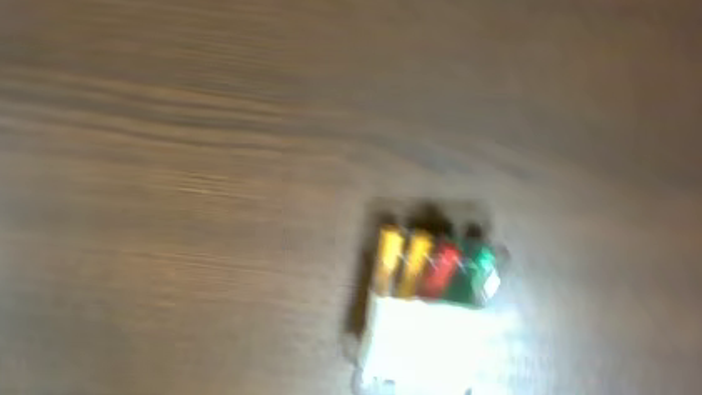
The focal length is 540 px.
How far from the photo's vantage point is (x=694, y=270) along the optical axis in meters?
0.34

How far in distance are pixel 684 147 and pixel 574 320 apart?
115 millimetres

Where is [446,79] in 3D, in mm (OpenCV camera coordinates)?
(47, -61, 292)

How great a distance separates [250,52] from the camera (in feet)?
0.91

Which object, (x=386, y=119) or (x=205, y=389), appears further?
(x=205, y=389)

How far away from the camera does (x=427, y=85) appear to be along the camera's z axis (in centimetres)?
29.2

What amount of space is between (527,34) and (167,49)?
0.597 ft

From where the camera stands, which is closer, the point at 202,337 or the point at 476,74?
the point at 476,74

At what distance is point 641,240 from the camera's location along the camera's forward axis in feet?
1.09

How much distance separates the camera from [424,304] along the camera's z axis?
30.4 centimetres

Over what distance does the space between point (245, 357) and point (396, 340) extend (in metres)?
0.10

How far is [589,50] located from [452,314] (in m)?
0.15

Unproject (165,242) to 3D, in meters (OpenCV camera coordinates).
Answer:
(-0.110, 0.027, 0.307)

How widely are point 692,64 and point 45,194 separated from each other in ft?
1.16

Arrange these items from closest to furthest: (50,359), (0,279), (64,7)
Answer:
(64,7), (0,279), (50,359)

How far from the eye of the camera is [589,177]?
1.041 feet

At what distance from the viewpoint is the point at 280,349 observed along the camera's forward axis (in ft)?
1.11

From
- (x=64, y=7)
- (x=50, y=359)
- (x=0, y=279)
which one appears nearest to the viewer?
(x=64, y=7)

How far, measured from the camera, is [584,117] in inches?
12.04

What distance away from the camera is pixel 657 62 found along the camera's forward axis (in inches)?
11.80

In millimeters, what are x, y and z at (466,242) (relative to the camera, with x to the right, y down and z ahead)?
(63, 26, 313)

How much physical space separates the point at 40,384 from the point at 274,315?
16.9 centimetres

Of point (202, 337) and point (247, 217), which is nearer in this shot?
point (247, 217)
